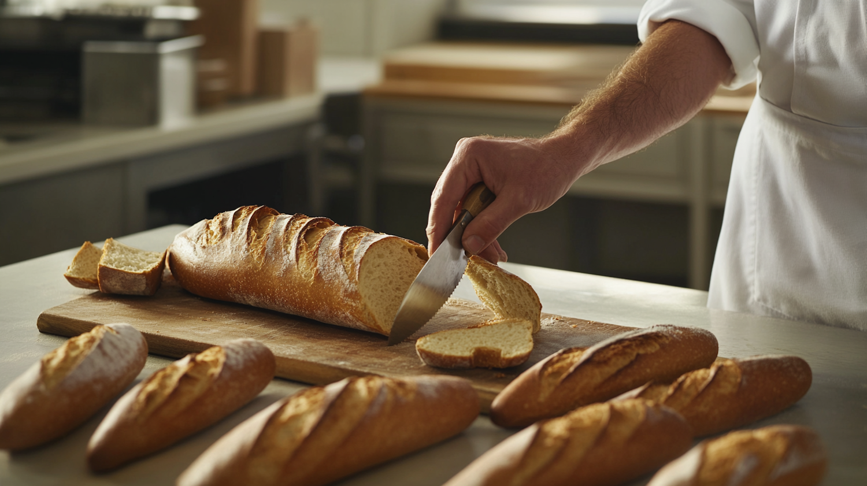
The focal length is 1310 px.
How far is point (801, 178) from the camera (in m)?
1.432
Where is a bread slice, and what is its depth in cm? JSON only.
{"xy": [478, 345], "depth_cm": 119.2}
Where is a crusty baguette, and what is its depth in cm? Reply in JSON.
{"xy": [298, 267], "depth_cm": 131.9}
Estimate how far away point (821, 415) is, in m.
1.123
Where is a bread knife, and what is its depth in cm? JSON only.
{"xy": [438, 271], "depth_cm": 127.7}
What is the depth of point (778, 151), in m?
1.471
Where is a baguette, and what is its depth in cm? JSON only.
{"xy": [336, 430], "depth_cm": 99.3}
